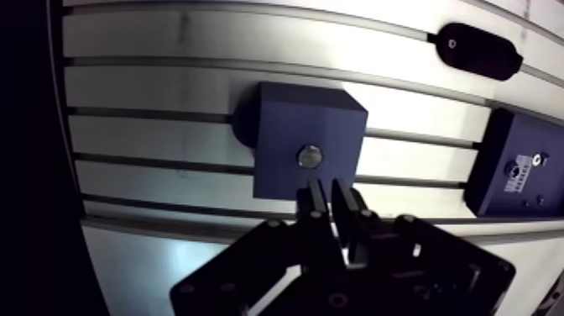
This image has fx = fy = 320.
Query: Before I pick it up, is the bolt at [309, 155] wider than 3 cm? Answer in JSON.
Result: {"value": false}
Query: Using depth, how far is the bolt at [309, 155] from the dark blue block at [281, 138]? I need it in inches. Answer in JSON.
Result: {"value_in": 0.9}
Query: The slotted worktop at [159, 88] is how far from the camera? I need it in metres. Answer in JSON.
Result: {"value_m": 0.272}
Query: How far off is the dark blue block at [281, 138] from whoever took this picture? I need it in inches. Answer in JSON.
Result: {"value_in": 8.7}
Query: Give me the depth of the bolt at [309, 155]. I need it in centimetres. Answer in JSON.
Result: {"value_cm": 22.4}
